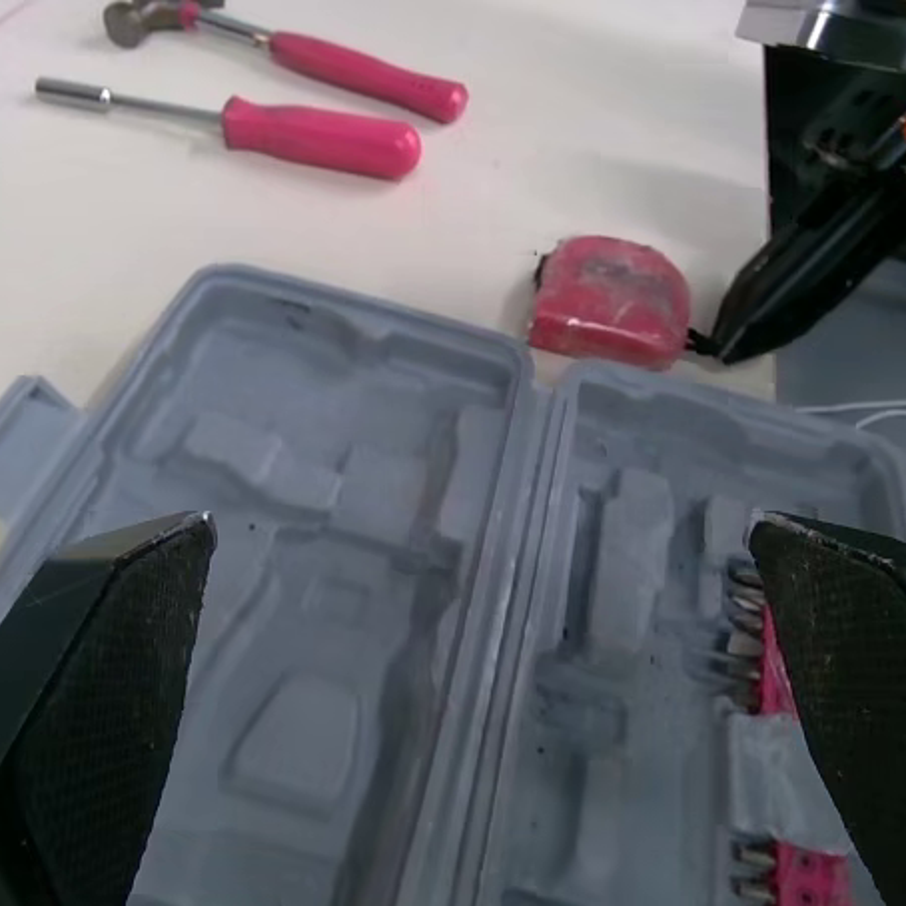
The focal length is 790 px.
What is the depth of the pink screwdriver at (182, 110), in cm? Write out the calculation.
Actual span: about 17.4 cm
Edges: (36, 83), (418, 155)
Span in the image = sqrt((418 - 36)^2 + (155 - 83)^2) = 389 px
Distance = focal length * actual span / span in the image = 790 * 17.4 / 389 = 35.3 cm
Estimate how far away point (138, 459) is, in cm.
23.3
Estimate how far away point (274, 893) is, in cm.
17.0
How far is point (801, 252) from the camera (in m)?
0.27
